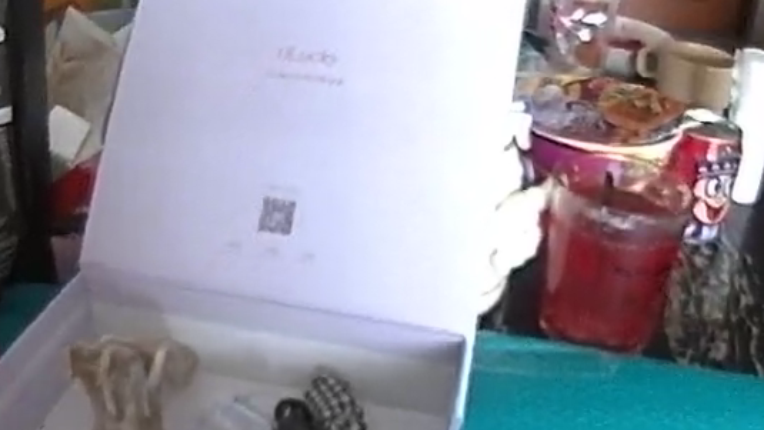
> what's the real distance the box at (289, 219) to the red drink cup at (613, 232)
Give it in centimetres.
17.8
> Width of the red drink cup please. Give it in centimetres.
7.5
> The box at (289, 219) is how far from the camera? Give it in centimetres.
45.6
